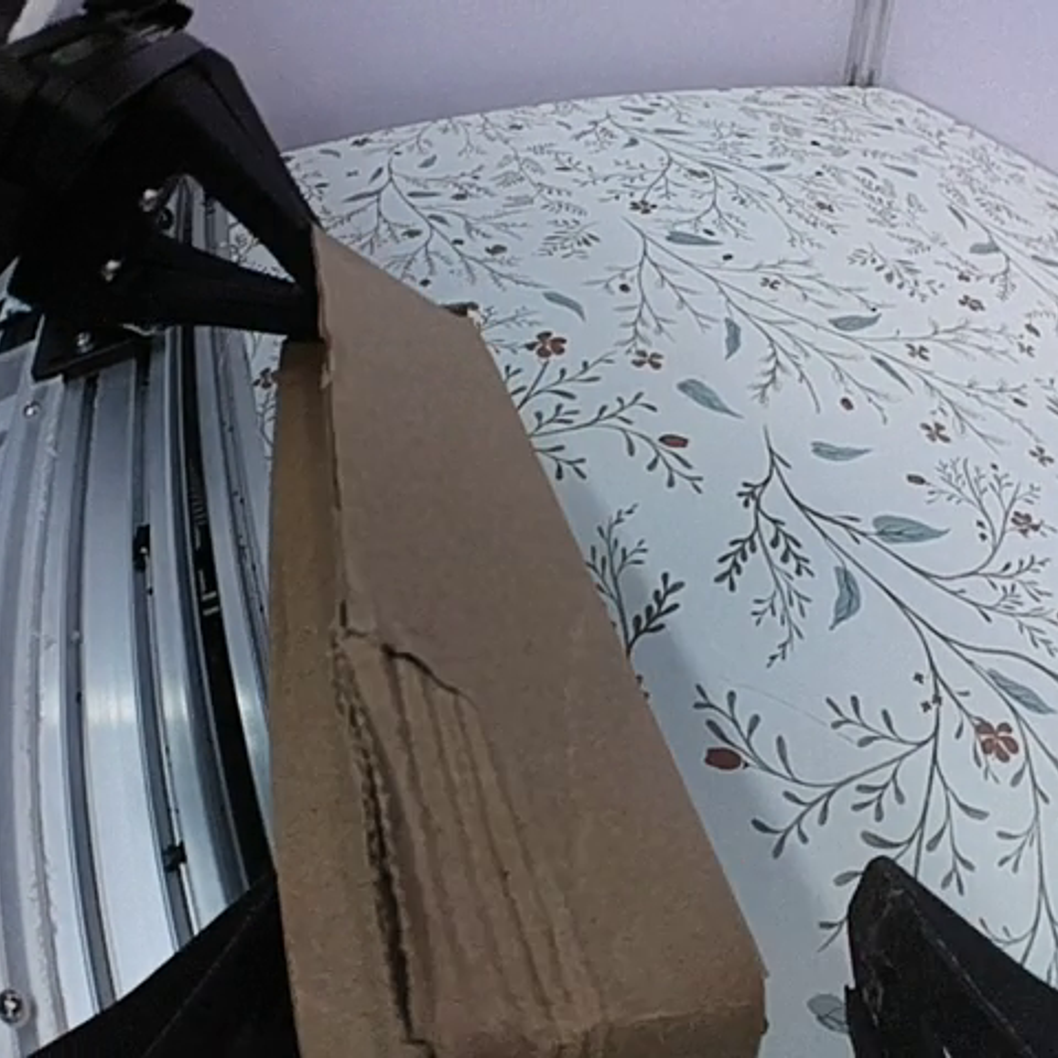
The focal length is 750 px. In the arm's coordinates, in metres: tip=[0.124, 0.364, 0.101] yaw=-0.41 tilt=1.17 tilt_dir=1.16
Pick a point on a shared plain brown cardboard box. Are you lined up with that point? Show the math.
Shared plain brown cardboard box: at (503, 887)
Going straight down, the gripper lands at: (576, 910)
Offset right in the image ~ -0.008 m
Offset up in the image ~ -0.004 m
Image right, in the arm's axes = (cos(yaw), sin(yaw)) = (cos(-0.41), sin(-0.41)) = (0.917, -0.399)
Image up, in the arm's axes = (-sin(yaw), cos(yaw)) = (0.399, 0.917)
Move = offset right * image right + offset up * image up = -0.008 * (0.917, -0.399) + (-0.004) * (0.399, 0.917) = (-0.009, 0.000) m
New position = tip + move = (0.124, 0.364) + (-0.009, 0.000) = (0.115, 0.364) m
Length of the move = sqrt((-0.009)**2 + 0.000**2) = 0.009 m
Lined up (within 0.02 m)? 0.009 < 0.02, so yes
